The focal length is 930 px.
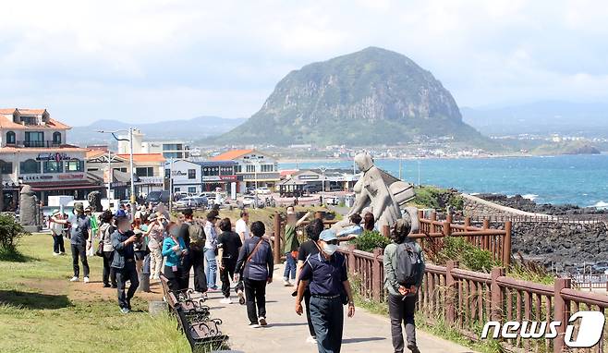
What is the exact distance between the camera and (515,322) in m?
11.8

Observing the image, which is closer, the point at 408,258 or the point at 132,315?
the point at 408,258

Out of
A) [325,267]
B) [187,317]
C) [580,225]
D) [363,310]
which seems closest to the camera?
[325,267]

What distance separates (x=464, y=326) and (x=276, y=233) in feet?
38.2

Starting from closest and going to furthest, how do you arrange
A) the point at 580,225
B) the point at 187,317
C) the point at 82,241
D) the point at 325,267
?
the point at 325,267
the point at 187,317
the point at 82,241
the point at 580,225

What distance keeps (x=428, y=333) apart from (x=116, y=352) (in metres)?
4.48

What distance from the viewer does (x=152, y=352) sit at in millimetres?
12562

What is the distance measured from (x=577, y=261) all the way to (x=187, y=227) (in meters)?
42.8

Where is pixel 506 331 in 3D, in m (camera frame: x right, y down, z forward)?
(2.59, 1.98, 11.93)

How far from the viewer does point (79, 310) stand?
16.5 meters

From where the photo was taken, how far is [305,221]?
80.3ft

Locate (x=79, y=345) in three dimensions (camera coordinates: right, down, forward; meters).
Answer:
(-3.18, 2.39, 13.23)

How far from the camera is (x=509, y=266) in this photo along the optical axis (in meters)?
18.2

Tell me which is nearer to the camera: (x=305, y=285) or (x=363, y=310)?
(x=305, y=285)

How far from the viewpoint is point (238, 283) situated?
17047mm

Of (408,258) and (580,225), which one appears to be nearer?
(408,258)

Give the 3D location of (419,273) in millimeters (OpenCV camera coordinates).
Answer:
(1375, 1156, 11062)

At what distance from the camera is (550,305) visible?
36.2ft

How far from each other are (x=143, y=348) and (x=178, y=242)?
157 inches

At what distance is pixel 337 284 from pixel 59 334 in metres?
5.34

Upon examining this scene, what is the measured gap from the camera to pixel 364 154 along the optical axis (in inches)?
800

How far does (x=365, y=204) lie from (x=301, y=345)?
7877 millimetres

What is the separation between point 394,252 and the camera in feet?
36.3
